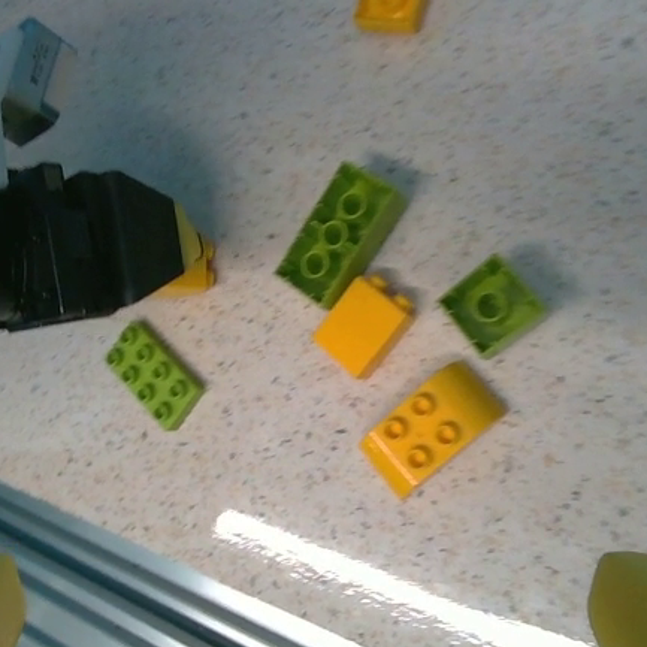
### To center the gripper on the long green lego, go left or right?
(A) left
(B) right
(B)

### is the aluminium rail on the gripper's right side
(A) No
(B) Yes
(A)

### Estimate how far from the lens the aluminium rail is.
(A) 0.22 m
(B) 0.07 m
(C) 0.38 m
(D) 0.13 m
(C)

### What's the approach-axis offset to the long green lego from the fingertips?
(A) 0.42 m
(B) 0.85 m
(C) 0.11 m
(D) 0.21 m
(D)

